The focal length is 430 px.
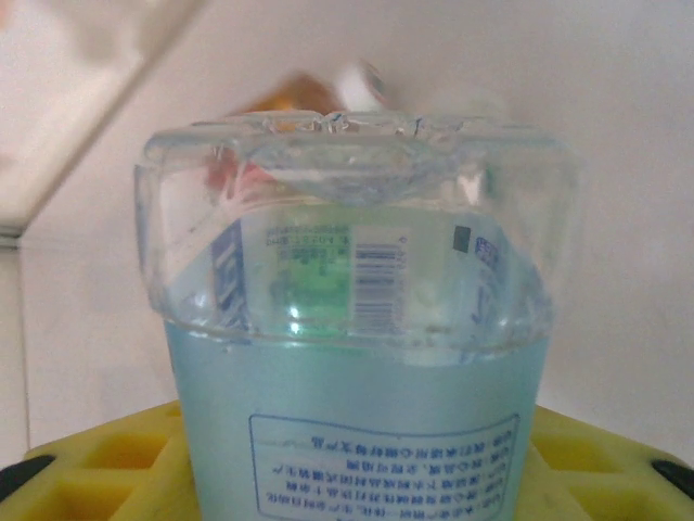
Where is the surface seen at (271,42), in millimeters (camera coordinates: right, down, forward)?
(-59, -174, 339)

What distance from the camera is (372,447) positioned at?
0.141 feet

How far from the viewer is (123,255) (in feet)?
1.507

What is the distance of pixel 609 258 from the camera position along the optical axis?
189 millimetres

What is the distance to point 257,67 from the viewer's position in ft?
1.139

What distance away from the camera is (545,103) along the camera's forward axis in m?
0.211

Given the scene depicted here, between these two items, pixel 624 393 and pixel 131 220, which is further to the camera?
pixel 131 220

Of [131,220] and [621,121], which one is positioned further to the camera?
[131,220]

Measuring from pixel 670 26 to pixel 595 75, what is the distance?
3.1 centimetres

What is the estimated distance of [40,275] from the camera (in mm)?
602

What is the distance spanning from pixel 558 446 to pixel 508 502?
0.073ft

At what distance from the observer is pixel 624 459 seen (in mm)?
64

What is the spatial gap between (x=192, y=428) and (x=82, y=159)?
23.90 inches

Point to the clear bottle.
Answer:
(354,325)

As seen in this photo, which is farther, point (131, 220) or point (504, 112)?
point (131, 220)

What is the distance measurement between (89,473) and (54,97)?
0.574m

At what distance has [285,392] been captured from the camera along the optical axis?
44mm

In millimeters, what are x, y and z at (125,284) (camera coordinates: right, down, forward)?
(-234, 26, 451)
